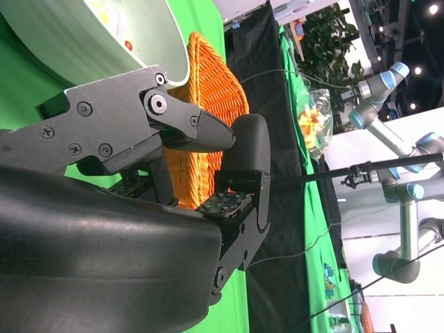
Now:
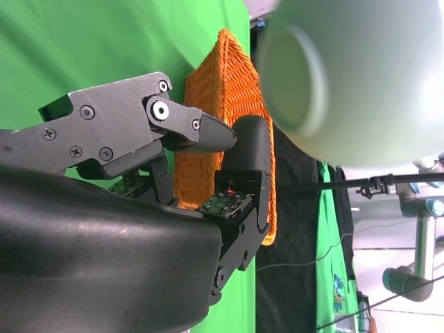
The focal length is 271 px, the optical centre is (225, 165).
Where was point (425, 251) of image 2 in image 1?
[410, 234]
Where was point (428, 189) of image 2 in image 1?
[408, 174]
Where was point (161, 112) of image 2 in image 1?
moved
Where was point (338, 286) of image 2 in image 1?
[328, 274]
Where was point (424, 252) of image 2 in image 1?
[409, 236]
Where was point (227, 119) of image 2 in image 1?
hidden
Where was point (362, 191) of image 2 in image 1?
[346, 181]
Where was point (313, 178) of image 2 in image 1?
[296, 172]
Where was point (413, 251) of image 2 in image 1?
[399, 236]
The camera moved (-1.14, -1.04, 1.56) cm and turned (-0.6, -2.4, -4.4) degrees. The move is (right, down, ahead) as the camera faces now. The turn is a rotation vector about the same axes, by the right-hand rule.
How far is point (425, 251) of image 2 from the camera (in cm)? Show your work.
Match in image 1: (410, 234)
Lens distortion: small
Without the rotation = (410, 234) rotated by (0.6, 2.4, 4.4) degrees = (421, 248)
Shift in x = 421 - 425 = -4 px, too small to triangulate
Depth ≈ 123.0 cm
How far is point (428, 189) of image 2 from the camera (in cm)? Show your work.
Match in image 1: (408, 174)
Lens distortion: small
Without the rotation = (408, 174) rotated by (0.6, 2.4, 4.4) degrees = (424, 186)
Shift in x = 424 - 428 = -4 px, too small to triangulate
Depth ≈ 134.6 cm
